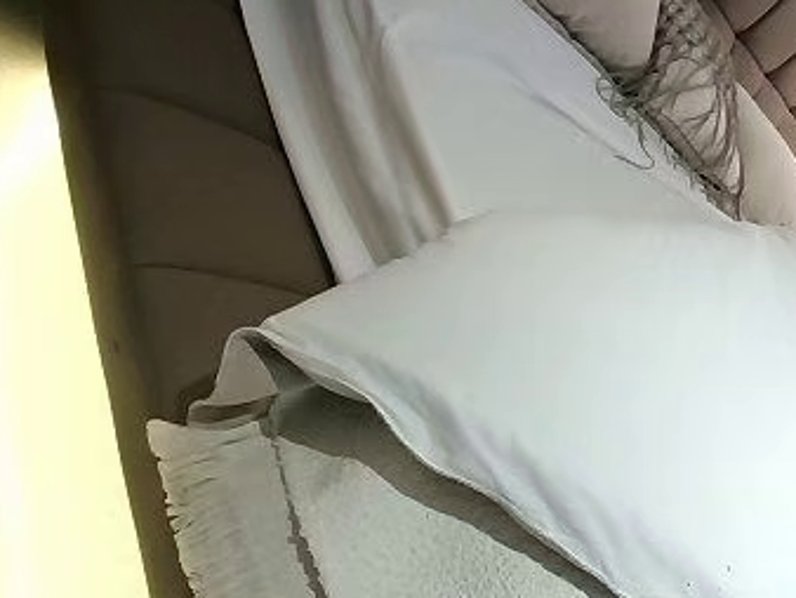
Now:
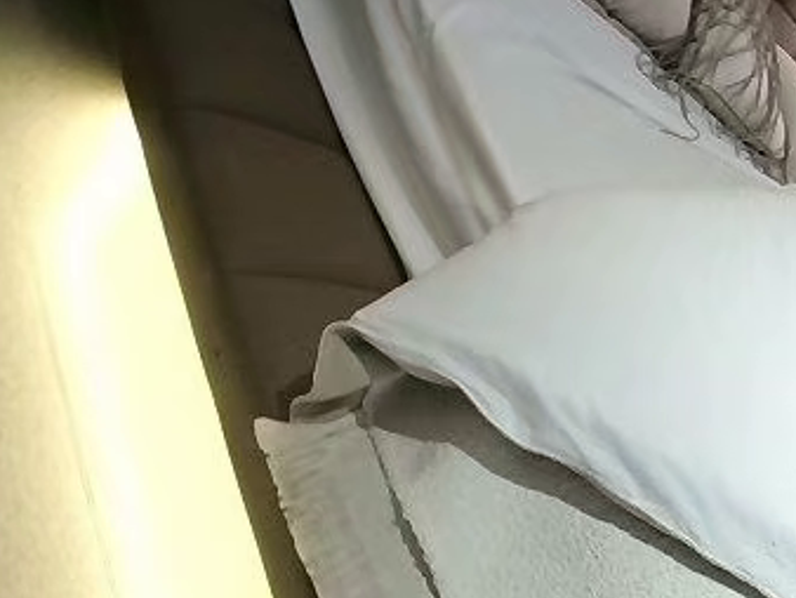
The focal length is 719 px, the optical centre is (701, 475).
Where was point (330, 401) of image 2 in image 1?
[234, 407]
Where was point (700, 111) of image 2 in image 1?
[657, 141]
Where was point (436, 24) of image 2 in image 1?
[387, 30]
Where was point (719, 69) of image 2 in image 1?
[678, 102]
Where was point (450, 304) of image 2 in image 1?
[372, 317]
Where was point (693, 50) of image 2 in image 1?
[654, 80]
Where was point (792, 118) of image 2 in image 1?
[748, 157]
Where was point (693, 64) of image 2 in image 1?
[653, 94]
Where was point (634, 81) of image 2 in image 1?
[592, 105]
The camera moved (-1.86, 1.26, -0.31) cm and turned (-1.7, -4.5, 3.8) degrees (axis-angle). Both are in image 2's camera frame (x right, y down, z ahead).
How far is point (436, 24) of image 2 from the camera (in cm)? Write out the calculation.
Match in image 1: (387, 30)
Lens distortion: small
With the camera's turn undone = (387, 30) rotated by (1.7, 4.5, -3.8) degrees = (418, 35)
Parallax in x = 418 - 436 = -18 px
Pixels from centre = 418 - 701 = -283 px
Depth = (focal length * move right - pixels from centre * move ahead) / parallax = (719 * (-1.86) - (-283) * (-0.31)) / (-18) = (-1337.34 - 87.73) / (-18) = -1425.07 / (-18) = 79.2 cm
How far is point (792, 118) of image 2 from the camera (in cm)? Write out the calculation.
Match in image 1: (748, 157)
Lens distortion: small
With the camera's turn undone = (748, 157) rotated by (1.7, 4.5, -3.8) degrees = (784, 124)
Parallax in x = 784 - 792 = -8 px, too small to triangulate
Depth: about 167.6 cm
